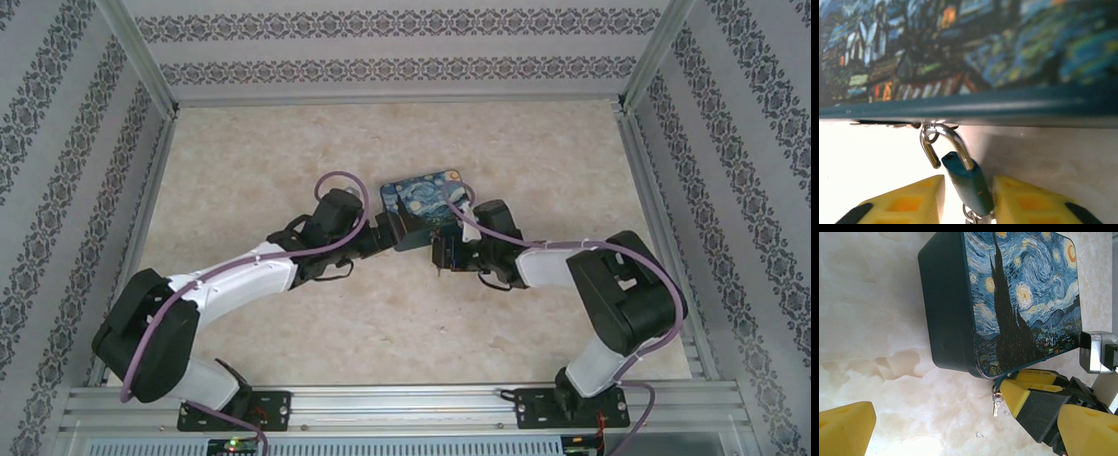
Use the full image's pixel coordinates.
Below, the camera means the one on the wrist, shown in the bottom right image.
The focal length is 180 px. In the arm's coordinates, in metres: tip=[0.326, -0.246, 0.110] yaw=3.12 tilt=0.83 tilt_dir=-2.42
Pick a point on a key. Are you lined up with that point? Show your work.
Key: pixel (996, 408)
Spot straight below the gripper: (902, 388)
Error right in the picture ~ 0.122 m
Error up in the picture ~ -0.037 m
Picture right, in the arm's axes = (cos(yaw), sin(yaw)) = (cos(3.12), sin(3.12)) = (-1.000, 0.022)
Picture up, in the arm's axes = (-sin(yaw), cos(yaw)) = (-0.022, -1.000)
Move = error right * picture right + error up * picture up = 0.122 * (-1.000, 0.022) + (-0.037) * (-0.022, -1.000) = (-0.121, 0.040) m
Target = tip + move = (0.326, -0.246) + (-0.121, 0.040) = (0.205, -0.206) m
Distance to move = sqrt((-0.121)**2 + 0.040**2) = 0.127 m
Lined up (within 0.02 m)? 0.127 >= 0.02, so no
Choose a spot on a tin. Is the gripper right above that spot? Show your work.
Tin: pixel (1019, 302)
Spot straight below the gripper: (902, 388)
Error right in the picture ~ 0.069 m
Error up in the picture ~ 0.075 m
Picture right, in the arm's axes = (cos(yaw), sin(yaw)) = (cos(3.12), sin(3.12)) = (-1.000, 0.022)
Picture up, in the arm's axes = (-sin(yaw), cos(yaw)) = (-0.022, -1.000)
Move = error right * picture right + error up * picture up = 0.069 * (-1.000, 0.022) + 0.075 * (-0.022, -1.000) = (-0.071, -0.073) m
Target = tip + move = (0.326, -0.246) + (-0.071, -0.073) = (0.255, -0.319) m
Distance to move = sqrt((-0.071)**2 + (-0.073)**2) = 0.102 m
Lined up (within 0.02 m)? 0.102 >= 0.02, so no
